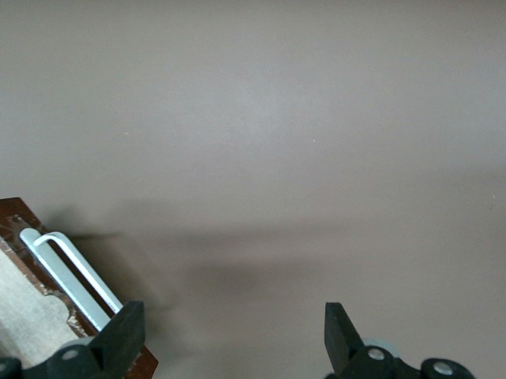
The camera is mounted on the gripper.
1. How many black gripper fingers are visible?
Two black gripper fingers are visible.
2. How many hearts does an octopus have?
An octopus has three hearts.
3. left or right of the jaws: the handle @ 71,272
left
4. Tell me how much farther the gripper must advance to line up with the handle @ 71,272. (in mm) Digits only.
246
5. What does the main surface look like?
It is a plain, smooth, greyish surface with a soft sheen and some shadows.
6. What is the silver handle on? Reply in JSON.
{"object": "silver handle", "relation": "on", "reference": "brown wooden-looking object"}
